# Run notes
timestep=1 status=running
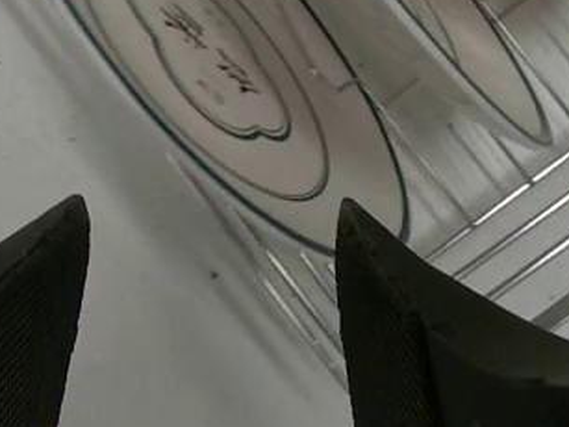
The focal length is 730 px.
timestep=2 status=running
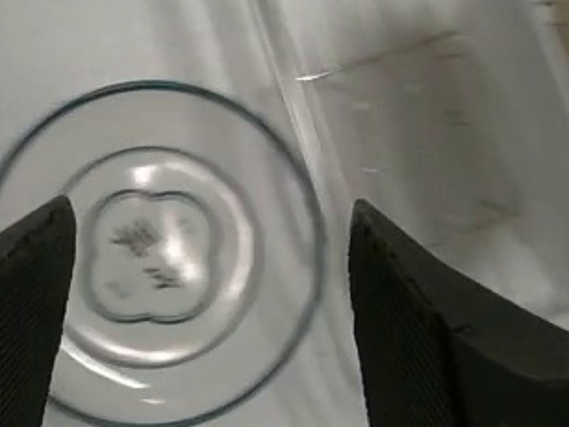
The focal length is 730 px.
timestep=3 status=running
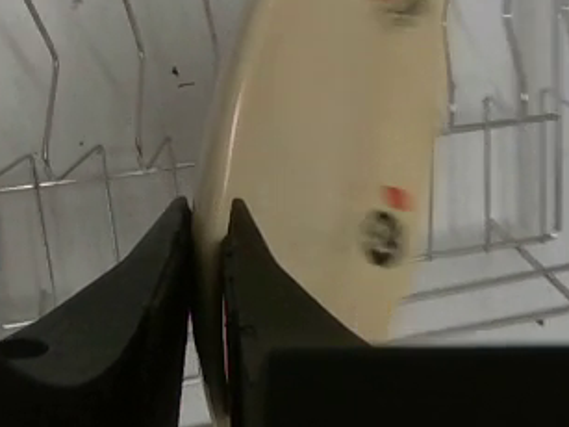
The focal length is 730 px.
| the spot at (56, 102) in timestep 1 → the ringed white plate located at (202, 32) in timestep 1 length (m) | 0.118 |
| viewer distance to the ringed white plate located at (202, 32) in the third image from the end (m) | 0.244 |
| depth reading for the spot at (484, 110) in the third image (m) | 0.373 |
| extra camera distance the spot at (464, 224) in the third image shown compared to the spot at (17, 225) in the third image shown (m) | 0.058 |
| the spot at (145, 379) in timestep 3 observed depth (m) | 0.075 |
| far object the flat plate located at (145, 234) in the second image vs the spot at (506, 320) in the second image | flat plate located at (145, 234) in the second image |
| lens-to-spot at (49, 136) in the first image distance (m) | 0.333 |
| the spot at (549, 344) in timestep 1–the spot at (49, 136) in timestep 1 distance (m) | 0.291 |
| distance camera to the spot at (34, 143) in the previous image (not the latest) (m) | 0.375 |
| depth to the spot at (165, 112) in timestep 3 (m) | 0.334 |
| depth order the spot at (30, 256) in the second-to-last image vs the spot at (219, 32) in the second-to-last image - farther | spot at (219, 32) in the second-to-last image |
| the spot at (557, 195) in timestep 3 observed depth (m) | 0.399 |
